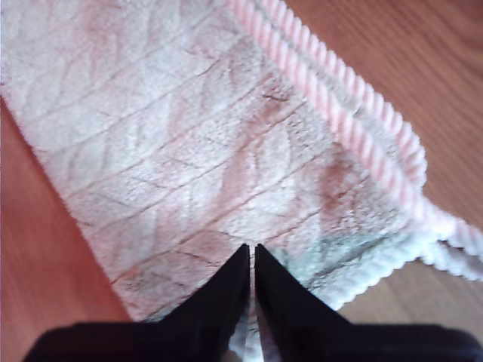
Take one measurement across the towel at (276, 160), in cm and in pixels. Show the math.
Physical size ≈ 17.6 cm
Endpoints: (39, 160), (425, 160)
Apparent size = 425 - 39 = 386 px
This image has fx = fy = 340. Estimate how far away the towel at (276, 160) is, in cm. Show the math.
Depth = focal length × physical size / apparent size = 340 × 17.6 / 386 = 15.5 cm
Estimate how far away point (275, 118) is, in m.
0.15
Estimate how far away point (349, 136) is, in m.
0.15
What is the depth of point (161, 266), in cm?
15.1
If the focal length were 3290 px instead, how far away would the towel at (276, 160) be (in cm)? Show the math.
Depth = focal length × physical size / apparent size = 3290 × 17.6 / 386 = 150.0 cm
